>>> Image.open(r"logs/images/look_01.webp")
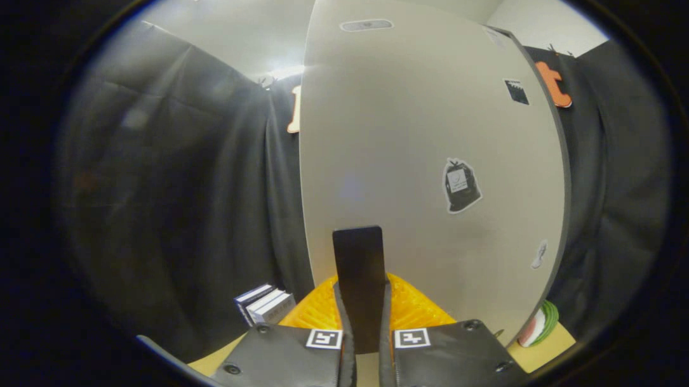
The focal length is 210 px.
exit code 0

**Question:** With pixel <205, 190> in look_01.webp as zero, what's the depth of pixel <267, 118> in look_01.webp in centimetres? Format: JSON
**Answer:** {"estimate_cm": 34.7}

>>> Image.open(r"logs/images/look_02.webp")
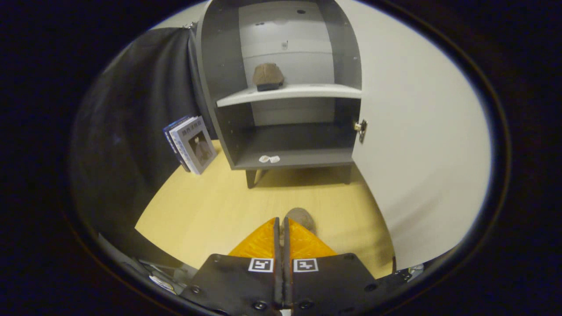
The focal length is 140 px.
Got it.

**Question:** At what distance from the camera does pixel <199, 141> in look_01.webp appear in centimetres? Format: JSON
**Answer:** {"estimate_cm": 65.2}

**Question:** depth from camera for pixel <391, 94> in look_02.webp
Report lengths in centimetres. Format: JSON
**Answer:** {"estimate_cm": 15.9}

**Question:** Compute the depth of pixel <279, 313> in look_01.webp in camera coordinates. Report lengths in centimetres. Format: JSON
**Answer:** {"estimate_cm": 47.5}

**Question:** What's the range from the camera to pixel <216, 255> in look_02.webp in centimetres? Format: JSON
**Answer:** {"estimate_cm": 6.6}

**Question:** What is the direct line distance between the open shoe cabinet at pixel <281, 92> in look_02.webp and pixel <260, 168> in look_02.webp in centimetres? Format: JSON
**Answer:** {"estimate_cm": 23.6}

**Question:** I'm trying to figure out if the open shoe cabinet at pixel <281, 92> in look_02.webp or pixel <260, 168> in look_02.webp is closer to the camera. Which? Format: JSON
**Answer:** {"estimate": "open shoe cabinet at pixel <281, 92> in look_02.webp"}

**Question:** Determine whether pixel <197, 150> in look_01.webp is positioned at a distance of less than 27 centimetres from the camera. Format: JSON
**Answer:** {"estimate": false}

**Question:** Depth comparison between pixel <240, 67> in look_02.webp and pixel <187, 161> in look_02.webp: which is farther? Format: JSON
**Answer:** {"estimate": "pixel <187, 161> in look_02.webp"}

